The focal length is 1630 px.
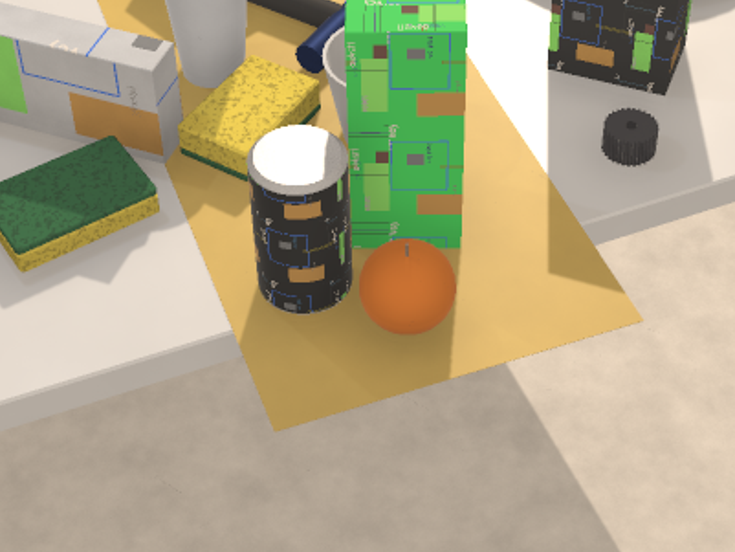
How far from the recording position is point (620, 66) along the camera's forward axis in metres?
1.269

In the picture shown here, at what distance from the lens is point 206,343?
1.112 meters

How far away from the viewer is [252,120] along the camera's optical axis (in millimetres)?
1218

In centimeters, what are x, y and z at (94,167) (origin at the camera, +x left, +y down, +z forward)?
(20.1, -7.9, 119.3)

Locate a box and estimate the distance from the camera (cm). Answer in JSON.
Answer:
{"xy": [405, 99], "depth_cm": 106.2}

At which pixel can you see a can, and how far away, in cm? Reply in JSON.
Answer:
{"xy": [301, 219], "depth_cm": 105.1}

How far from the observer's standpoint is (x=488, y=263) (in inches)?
45.40

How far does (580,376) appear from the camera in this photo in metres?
2.133

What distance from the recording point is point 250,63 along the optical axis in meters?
1.264

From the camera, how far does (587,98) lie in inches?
50.14

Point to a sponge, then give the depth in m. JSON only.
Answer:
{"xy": [68, 202], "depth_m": 1.168}

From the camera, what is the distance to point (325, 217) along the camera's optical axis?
1.057m

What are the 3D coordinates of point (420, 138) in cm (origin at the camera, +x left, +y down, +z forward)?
(-3.6, -9.2, 108.6)

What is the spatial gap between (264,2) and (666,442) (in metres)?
0.954
